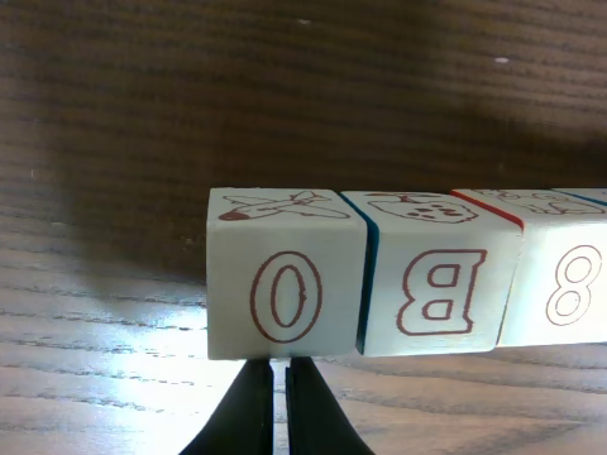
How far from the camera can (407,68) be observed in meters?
0.100

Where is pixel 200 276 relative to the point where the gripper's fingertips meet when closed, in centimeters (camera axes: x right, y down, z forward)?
(-2.0, -2.1, 1.1)

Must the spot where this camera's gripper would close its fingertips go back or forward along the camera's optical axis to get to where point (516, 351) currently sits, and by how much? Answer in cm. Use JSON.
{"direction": "forward", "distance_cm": 3.9}

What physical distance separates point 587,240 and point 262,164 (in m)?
0.071

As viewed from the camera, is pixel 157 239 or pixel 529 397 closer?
pixel 157 239

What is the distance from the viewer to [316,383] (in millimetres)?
76

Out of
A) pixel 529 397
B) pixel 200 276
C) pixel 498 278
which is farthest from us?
pixel 529 397

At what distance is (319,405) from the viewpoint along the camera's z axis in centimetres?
6.7

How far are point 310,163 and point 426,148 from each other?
3.1 cm

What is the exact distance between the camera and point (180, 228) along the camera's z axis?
10.1cm

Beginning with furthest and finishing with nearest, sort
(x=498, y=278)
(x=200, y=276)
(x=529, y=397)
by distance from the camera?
(x=529, y=397) → (x=200, y=276) → (x=498, y=278)

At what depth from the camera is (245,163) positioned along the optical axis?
3.90 inches

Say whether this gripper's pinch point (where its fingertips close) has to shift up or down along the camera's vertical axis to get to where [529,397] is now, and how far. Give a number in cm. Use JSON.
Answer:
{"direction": "down", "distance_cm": 2.3}

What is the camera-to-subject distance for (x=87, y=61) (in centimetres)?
8.6

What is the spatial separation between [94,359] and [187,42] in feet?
0.277

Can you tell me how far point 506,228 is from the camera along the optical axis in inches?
3.26

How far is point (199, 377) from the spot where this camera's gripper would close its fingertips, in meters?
0.032

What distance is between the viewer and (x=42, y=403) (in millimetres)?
108

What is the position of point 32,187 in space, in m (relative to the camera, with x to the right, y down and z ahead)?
(-0.063, -0.009, 0.091)

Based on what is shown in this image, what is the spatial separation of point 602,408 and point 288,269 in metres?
0.142

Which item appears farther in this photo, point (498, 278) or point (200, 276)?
point (200, 276)

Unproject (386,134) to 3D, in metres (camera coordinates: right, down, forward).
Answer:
(0.020, -0.023, 0.104)

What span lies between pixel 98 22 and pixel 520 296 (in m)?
0.106

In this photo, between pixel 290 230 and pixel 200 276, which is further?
pixel 200 276

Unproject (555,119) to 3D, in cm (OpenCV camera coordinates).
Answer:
(6.6, -2.9, 11.1)

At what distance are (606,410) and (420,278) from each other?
0.399 feet

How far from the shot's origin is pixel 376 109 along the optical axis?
0.333 feet
